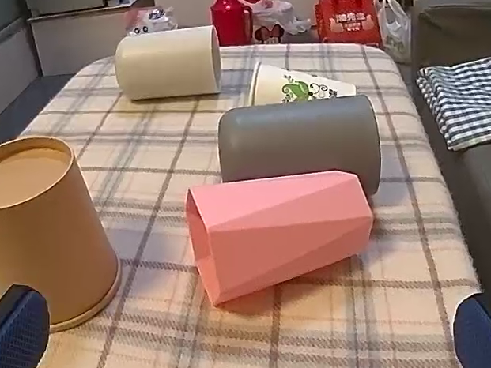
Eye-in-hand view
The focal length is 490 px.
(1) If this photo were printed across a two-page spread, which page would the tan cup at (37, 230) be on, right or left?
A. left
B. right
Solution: A
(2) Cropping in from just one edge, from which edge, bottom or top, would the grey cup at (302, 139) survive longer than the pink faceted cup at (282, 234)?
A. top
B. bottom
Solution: B
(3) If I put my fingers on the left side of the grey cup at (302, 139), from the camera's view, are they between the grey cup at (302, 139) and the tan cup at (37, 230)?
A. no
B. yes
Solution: B
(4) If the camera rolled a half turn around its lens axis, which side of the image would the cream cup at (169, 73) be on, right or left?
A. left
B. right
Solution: B
